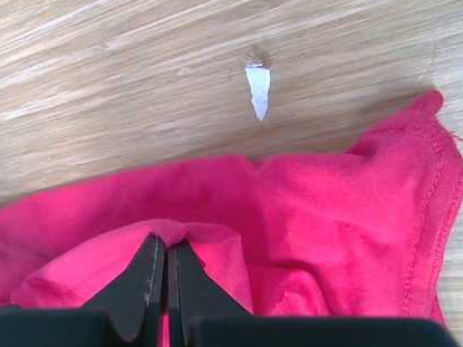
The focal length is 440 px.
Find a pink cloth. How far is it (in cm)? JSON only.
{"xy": [315, 234], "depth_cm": 17.8}
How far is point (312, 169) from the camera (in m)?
0.169
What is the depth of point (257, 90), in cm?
18.6
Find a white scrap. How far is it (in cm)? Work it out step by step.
Location: (258, 74)
Edge pixels: (256, 64), (265, 112)
Apparent size = √((265 - 256)² + (112 - 64)²) = 49 px
True size ≈ 2.1 cm
Distance from the camera = focal length × true size / apparent size = 440 × 2.1 / 49 = 18.9 cm
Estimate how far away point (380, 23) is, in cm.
15.9
